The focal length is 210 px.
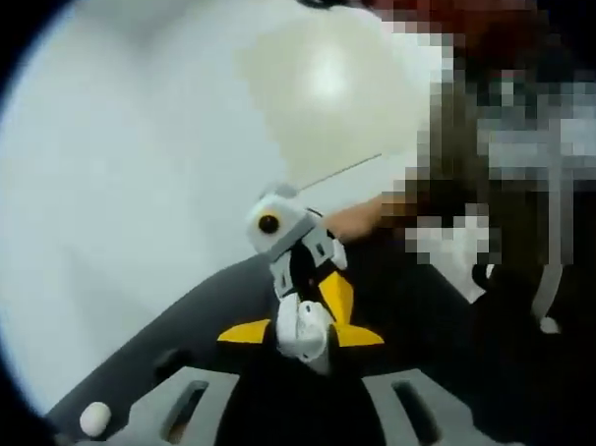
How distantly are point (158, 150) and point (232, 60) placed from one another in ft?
1.649

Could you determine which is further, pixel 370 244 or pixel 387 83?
pixel 387 83

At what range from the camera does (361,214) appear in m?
0.324

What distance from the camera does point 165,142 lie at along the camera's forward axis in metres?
0.724

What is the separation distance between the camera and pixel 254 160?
2.362ft

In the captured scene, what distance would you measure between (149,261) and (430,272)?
0.737 m

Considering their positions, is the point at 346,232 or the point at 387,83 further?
the point at 387,83

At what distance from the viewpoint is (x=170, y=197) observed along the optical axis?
0.739 m

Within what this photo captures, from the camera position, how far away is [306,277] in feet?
0.763

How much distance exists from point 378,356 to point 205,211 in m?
0.820

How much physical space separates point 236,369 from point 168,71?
114.8cm

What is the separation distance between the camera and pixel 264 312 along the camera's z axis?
0.253 m

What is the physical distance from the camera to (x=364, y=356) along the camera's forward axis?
0.228 feet

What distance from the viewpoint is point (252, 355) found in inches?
2.89

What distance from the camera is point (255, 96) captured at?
667 millimetres

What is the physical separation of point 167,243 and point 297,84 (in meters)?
0.753

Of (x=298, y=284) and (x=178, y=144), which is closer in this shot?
(x=298, y=284)

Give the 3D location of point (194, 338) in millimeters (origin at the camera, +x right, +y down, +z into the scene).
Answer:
(-158, 174, 251)

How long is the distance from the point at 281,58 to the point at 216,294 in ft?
2.759

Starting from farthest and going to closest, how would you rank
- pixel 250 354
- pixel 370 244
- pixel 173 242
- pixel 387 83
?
pixel 173 242 → pixel 387 83 → pixel 370 244 → pixel 250 354

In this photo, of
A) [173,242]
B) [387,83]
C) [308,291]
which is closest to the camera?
[308,291]

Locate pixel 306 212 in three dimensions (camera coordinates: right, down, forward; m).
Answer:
(0.010, -0.012, 0.241)

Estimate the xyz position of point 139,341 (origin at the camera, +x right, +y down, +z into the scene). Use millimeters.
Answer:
(-373, 273, 318)
